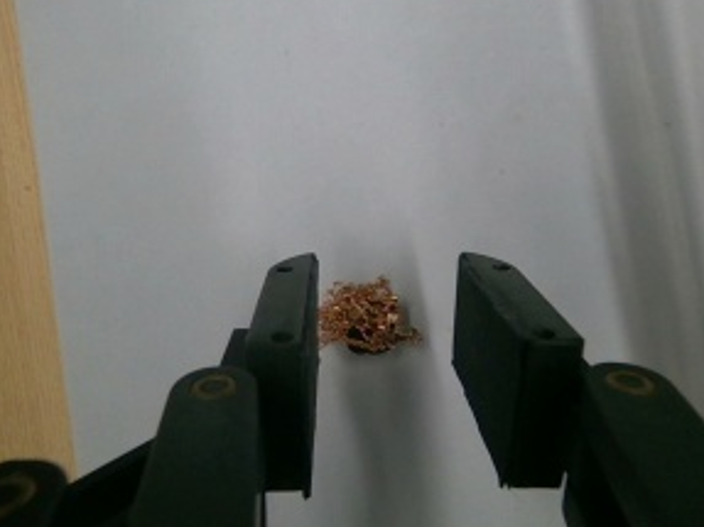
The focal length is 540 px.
Estimate how far from the lens point (101, 400) is.
(A) 8.9 centimetres
(B) 18.9 centimetres
(C) 13.0 centimetres
(D) 6.1 centimetres
C
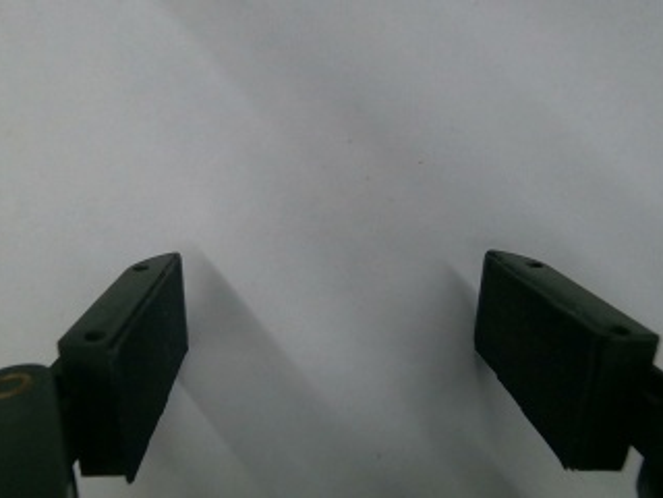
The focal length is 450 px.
Estimate how far from the lens point (419, 177) is.
(A) 21.6 centimetres
(B) 11.6 centimetres
B
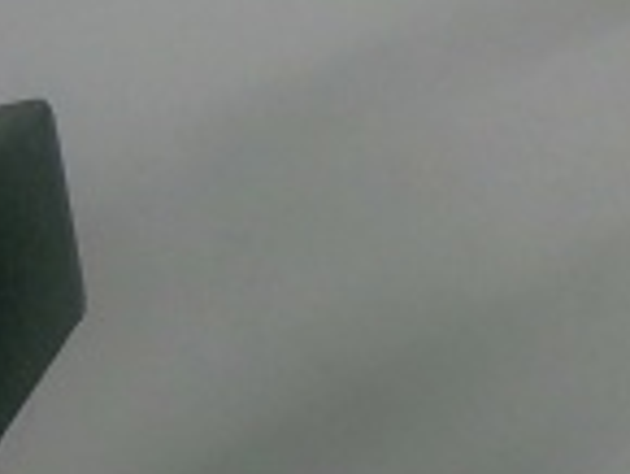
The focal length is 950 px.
Estimate how far from the lens point (497, 406) is.
(A) 9.6 centimetres
(B) 58.0 centimetres
(C) 31.9 centimetres
(D) 17.5 centimetres
D
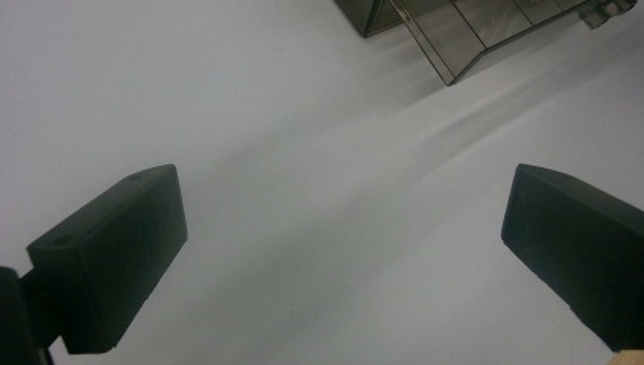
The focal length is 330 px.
Estimate how far from the lens point (160, 114) is.
(A) 19.0 centimetres
(B) 28.5 centimetres
A
